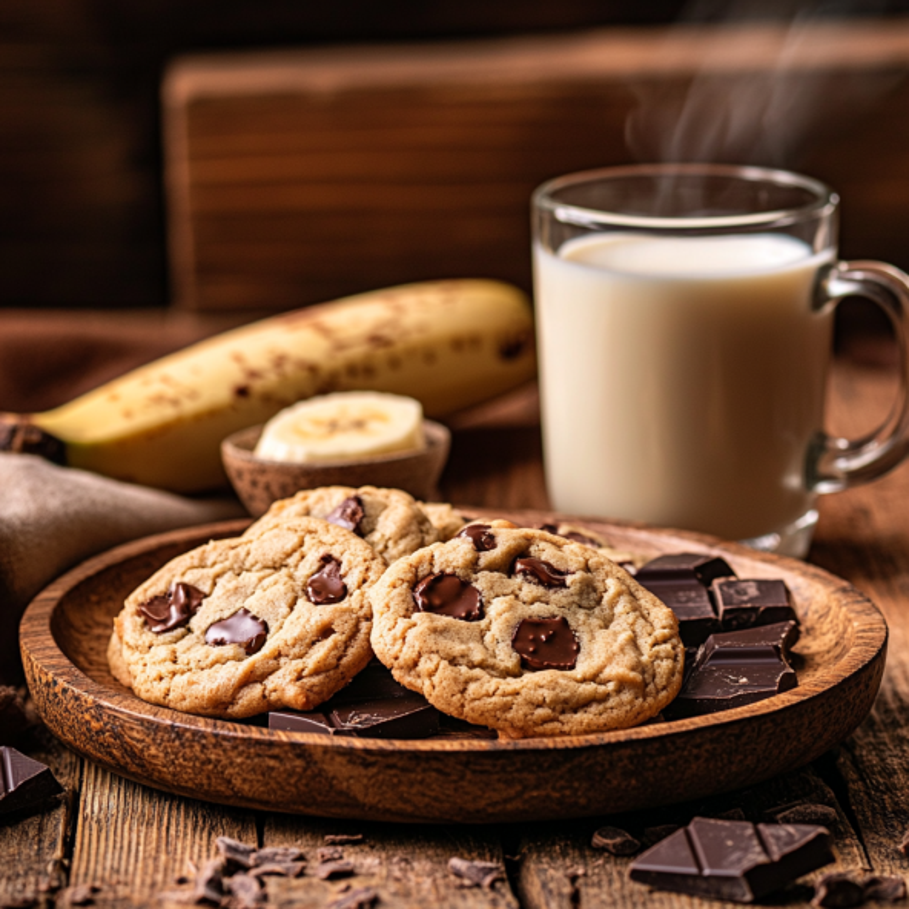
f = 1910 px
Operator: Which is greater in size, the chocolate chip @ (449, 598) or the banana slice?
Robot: the banana slice
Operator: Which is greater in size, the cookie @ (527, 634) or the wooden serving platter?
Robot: the wooden serving platter
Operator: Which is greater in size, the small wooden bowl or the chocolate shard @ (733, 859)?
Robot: the small wooden bowl
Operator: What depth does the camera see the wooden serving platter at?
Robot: 43 cm
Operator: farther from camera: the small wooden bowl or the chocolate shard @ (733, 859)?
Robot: the small wooden bowl
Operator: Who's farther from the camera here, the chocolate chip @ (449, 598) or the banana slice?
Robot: the banana slice
